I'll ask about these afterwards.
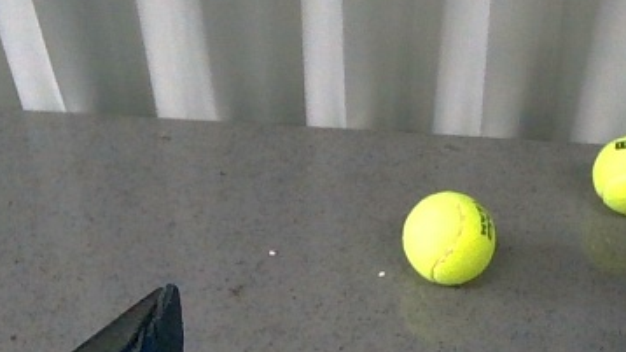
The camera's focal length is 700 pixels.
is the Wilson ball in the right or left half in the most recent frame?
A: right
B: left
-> A: right
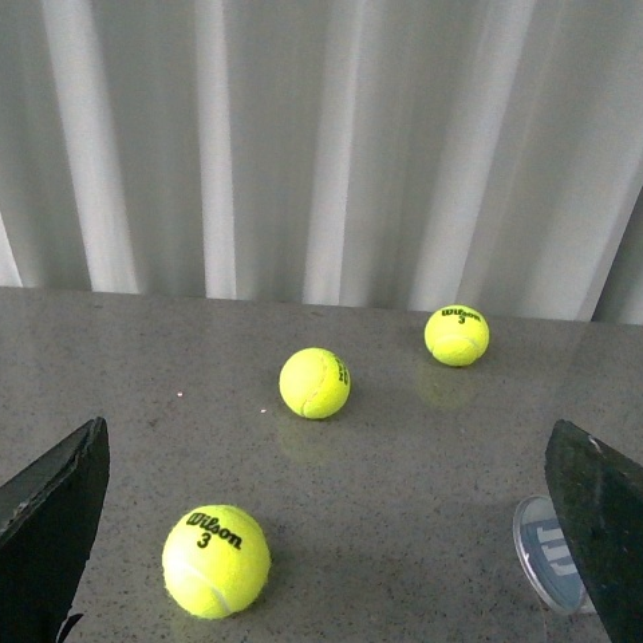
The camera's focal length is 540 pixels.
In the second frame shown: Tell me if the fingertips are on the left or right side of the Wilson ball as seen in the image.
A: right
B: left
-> A: right
